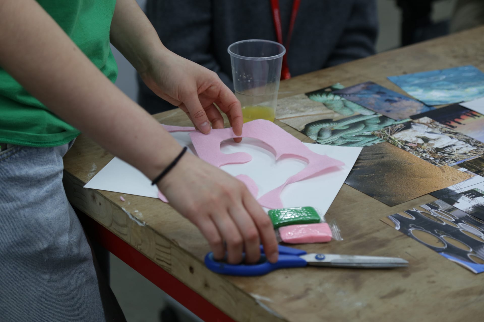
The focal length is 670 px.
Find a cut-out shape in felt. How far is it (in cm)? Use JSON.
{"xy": [266, 137], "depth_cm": 84.3}
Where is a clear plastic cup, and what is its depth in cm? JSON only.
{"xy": [256, 77], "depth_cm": 90.4}
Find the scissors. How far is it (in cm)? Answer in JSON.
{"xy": [300, 261], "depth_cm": 65.6}
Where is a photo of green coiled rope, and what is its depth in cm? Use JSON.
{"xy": [347, 124], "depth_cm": 89.9}
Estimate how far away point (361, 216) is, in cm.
72.4
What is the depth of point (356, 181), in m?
0.777
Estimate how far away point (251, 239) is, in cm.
63.0
